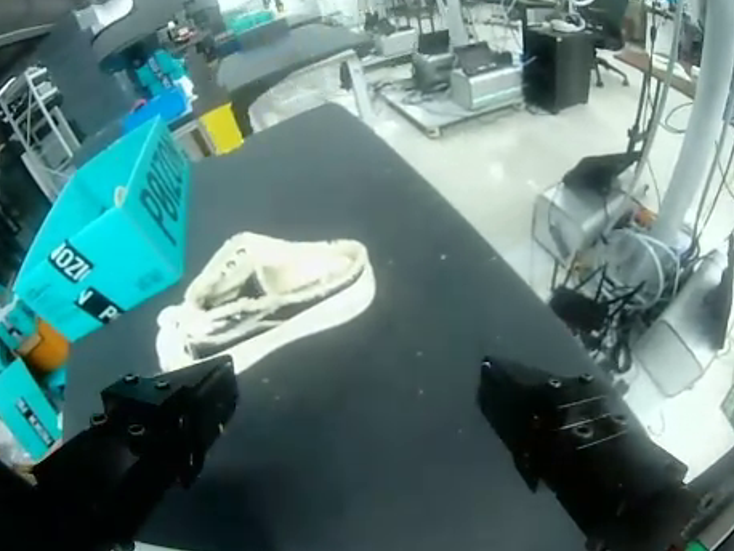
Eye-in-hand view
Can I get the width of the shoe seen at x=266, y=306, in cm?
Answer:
Roughly 12.2 cm.
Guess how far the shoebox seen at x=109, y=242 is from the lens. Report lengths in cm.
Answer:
Depth: 37.2 cm.
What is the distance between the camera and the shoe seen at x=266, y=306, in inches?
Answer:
10.9 in.
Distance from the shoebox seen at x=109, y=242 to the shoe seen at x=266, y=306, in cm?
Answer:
28.1 cm or so.
